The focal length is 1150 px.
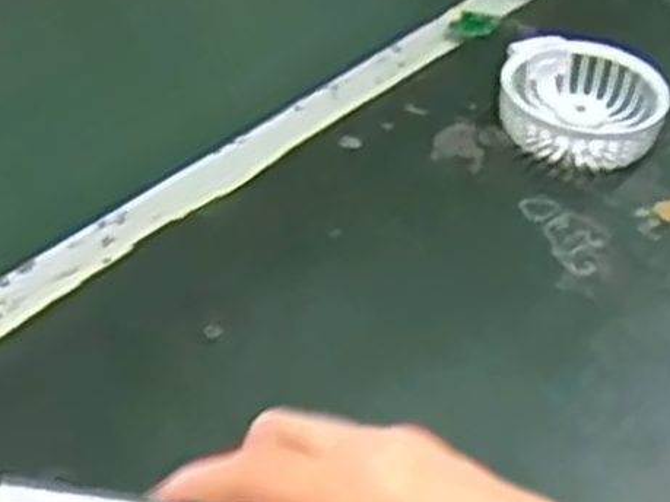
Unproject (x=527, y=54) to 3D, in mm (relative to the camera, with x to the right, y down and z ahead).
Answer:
(110, -112, 652)

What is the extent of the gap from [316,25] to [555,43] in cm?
78.1

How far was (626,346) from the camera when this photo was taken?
0.51 m

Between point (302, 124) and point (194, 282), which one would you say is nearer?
point (194, 282)

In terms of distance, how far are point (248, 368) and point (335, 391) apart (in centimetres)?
3.9

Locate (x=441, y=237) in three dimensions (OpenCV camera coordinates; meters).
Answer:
(0.053, -0.007, 0.570)

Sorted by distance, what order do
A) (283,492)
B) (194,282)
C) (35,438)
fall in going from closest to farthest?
(283,492)
(35,438)
(194,282)

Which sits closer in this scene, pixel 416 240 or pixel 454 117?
pixel 416 240

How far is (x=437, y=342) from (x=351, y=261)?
0.208 feet

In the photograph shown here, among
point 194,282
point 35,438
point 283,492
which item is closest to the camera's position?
point 283,492

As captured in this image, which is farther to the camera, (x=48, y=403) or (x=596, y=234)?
(x=596, y=234)

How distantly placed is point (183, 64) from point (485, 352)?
0.93m

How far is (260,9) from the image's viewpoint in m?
1.38

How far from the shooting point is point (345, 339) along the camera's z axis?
0.51 meters

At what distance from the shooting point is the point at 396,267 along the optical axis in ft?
1.81

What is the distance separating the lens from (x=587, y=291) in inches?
21.41

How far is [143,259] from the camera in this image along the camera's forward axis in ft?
1.81

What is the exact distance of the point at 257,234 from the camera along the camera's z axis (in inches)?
22.20

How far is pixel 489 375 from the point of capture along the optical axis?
0.50m

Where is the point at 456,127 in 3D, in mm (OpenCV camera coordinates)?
(68, -70, 647)

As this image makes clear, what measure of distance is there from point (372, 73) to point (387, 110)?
52 millimetres

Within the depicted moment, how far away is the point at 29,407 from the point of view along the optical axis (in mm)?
477

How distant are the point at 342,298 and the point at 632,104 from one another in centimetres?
22.7
